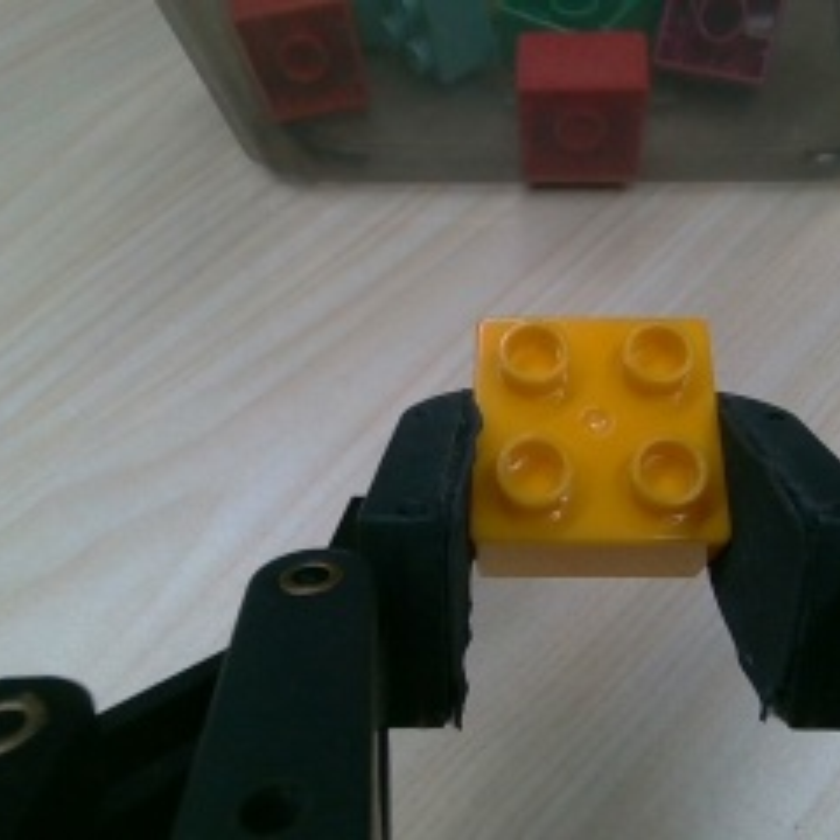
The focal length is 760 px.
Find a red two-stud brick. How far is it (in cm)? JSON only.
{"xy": [582, 68], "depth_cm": 17.4}
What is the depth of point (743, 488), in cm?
9.0
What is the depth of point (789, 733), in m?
0.145
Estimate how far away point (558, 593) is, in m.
0.159
